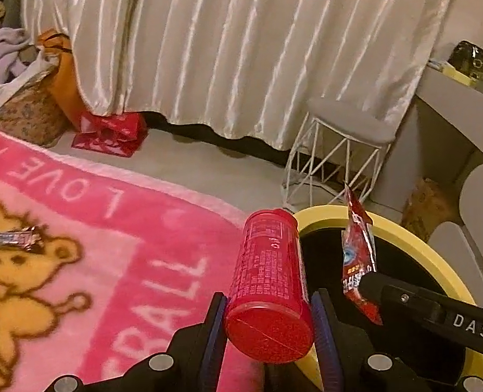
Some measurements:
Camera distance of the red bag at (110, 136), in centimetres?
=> The distance between the lens and the red bag at (110, 136) is 139.1 cm.
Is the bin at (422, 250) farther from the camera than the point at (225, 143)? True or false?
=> false
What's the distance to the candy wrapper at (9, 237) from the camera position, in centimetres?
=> The candy wrapper at (9, 237) has a depth from the camera of 25.5 cm.
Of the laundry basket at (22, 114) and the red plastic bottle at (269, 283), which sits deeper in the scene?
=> Of the laundry basket at (22, 114) and the red plastic bottle at (269, 283), the one farther from the camera is the laundry basket.
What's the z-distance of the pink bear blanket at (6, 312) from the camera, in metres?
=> The pink bear blanket at (6, 312) lies at roughly 0.197 m from the camera.
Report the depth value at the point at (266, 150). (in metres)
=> The estimated depth of the point at (266, 150) from the camera is 1.550 m.
